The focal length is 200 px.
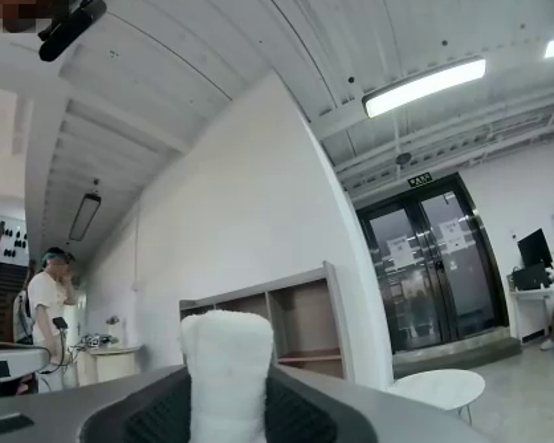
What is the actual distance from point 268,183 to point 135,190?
201.0cm

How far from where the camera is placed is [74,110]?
114.3 centimetres

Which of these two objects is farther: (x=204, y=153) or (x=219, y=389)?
(x=204, y=153)

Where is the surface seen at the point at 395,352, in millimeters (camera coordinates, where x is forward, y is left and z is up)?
(2666, -2024, -1949)

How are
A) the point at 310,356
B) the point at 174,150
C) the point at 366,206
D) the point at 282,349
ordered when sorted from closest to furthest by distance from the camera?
1. the point at 310,356
2. the point at 282,349
3. the point at 174,150
4. the point at 366,206

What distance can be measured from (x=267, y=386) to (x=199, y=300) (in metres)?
1.195

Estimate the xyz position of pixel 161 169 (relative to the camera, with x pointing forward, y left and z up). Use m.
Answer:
(2.009, 1.256, 0.639)

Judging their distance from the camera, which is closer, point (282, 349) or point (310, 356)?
point (310, 356)

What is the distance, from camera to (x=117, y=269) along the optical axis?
1.999 m

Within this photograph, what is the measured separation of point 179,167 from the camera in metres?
1.771

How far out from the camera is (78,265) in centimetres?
303.9

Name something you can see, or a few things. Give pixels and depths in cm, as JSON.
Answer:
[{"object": "small white roll", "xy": [225, 368], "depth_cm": 7.9}]

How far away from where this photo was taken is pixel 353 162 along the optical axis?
8.528 feet

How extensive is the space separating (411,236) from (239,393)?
3.860 metres

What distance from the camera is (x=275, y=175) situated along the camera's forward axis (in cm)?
113.9

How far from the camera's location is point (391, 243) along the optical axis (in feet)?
10.857

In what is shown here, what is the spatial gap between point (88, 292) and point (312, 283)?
442.3 cm

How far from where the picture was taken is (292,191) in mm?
1050
